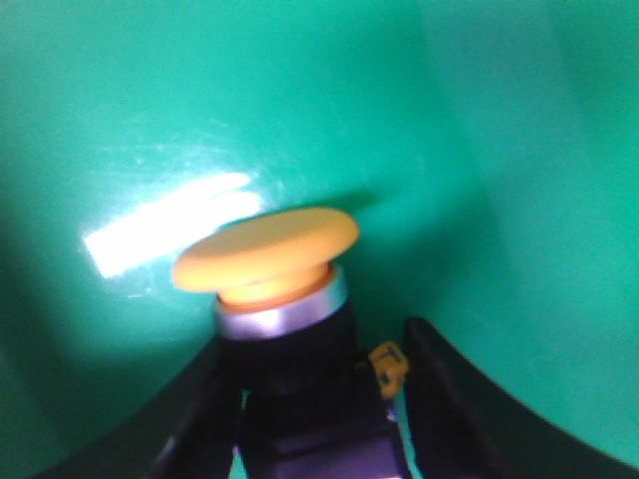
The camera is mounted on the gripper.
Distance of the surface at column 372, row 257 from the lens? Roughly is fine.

5 in.

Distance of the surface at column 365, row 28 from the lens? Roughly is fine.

5 in.

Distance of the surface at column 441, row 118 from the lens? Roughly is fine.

5 in.

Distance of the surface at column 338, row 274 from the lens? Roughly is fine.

4 in.

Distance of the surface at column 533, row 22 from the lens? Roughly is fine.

5 in.

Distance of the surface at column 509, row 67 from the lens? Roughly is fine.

5 in.

